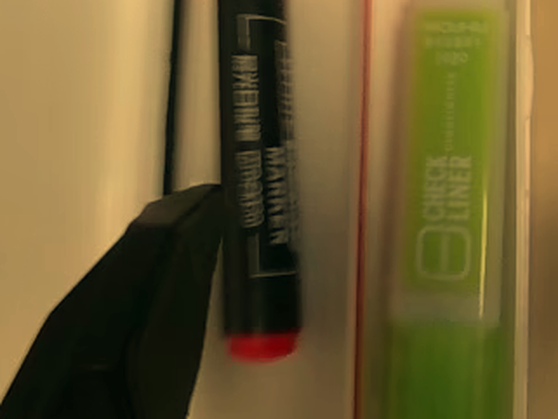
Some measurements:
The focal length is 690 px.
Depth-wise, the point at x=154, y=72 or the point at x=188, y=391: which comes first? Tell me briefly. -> The point at x=188, y=391, I think.
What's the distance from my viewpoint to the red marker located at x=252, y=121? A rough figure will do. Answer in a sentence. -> I'd estimate 16 cm.
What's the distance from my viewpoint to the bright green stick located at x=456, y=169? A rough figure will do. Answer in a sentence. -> It's about 15 cm away.
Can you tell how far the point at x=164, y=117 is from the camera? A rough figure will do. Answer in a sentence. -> It's about 17 cm away.
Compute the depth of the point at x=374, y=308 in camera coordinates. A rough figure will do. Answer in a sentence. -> The point at x=374, y=308 sits about 16 cm away.
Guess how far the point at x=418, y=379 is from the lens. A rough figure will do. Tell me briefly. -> Looks like 15 cm.
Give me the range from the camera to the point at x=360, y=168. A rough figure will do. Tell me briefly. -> 16 cm, roughly.
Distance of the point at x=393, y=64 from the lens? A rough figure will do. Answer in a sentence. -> Its depth is about 16 cm.
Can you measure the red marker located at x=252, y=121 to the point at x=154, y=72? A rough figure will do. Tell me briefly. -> About 3 cm.
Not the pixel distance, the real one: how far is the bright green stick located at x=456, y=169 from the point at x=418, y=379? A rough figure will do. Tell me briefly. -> ~5 cm
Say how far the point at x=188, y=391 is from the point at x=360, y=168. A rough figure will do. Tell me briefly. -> About 7 cm, straight-line.
